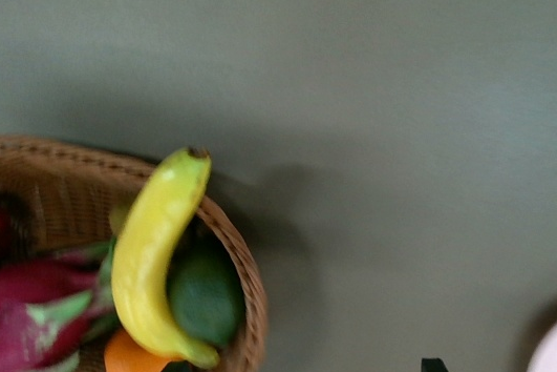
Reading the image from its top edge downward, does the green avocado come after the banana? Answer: yes
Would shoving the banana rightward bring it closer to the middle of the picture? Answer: yes
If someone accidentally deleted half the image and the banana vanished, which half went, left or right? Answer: left
